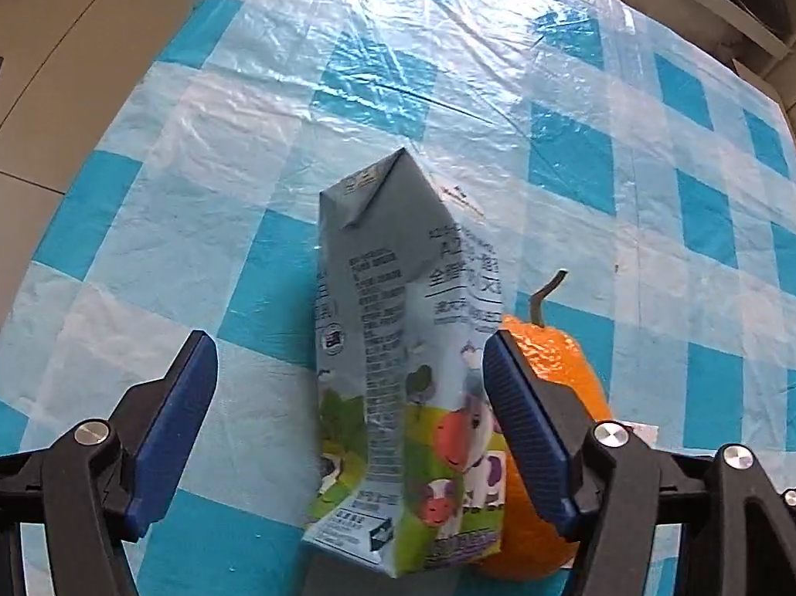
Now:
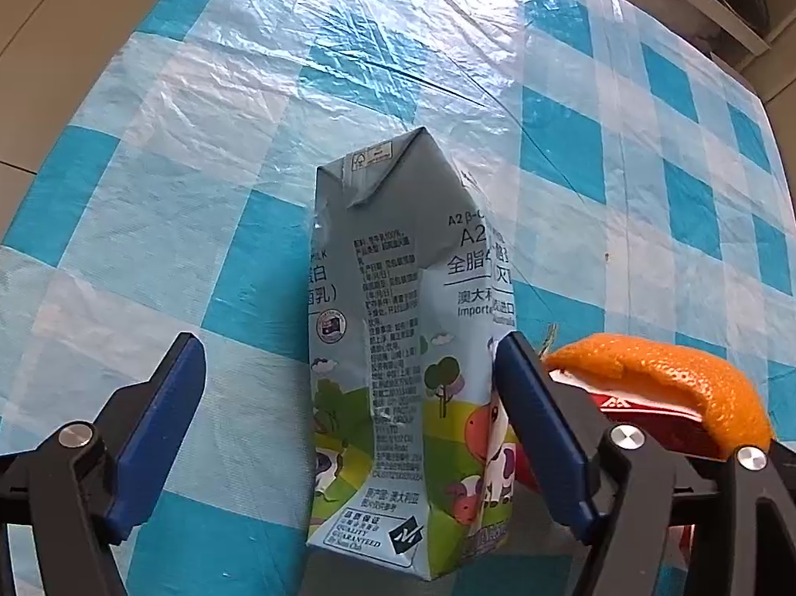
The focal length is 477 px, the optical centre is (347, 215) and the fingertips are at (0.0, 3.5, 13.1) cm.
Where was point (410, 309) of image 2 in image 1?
[398, 321]
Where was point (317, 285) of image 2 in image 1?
[321, 301]
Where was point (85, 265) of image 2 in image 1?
[109, 279]
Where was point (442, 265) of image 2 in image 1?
[424, 278]
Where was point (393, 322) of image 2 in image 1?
[385, 334]
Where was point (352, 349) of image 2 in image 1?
[350, 360]
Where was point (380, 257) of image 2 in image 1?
[372, 273]
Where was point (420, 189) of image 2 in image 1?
[404, 208]
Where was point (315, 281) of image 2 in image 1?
[320, 298]
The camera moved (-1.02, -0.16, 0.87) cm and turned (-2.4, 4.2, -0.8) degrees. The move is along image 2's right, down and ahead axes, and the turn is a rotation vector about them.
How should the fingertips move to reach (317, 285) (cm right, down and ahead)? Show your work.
In image 1: (321, 301)
Lens distortion: small
Without the rotation = (321, 301) rotated by (2.4, -4.2, 0.8) degrees = (285, 280)
Disparity in x = 285 - 317 = -32 px
Pixels from centre = 285 - 347 = -62 px
Depth = (focal length * move right - pixels from centre * move ahead) / disparity = (477 * (-1.02) - (-62) * 0.87) / (-32) = (-486.54 - (-53.94)) / (-32) = -432.6 / (-32) = 13.5 cm
Right of the camera = (x - centre x) * depth / focal length = (317 - 347) * 13.5 / 477 = -0.8 cm
Down from the camera = (y - centre y) * depth / focal length = (285 - 215) * 13.5 / 477 = 2.0 cm
Offset = (right, down, depth) - fingertips = (-0.8, 2.0, 13.5) - (0.0, 3.5, 13.1) = (-0.8, -1.5, 0.4) cm
If I closed now, would that point be between the fingertips? maybe
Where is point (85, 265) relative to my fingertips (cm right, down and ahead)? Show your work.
In image 1: (109, 279)
Lens distortion: too large to triangulate
Estimated depth: about 14.6 cm
Right of the camera: about -9.0 cm
Down from the camera: about 1.8 cm
Offset = (right, down, depth) - fingertips = (-9.0, 1.8, 14.6) - (0.0, 3.5, 13.1) = (-9.0, -1.7, 1.5) cm
If I closed now, would that point be between the fingertips? no
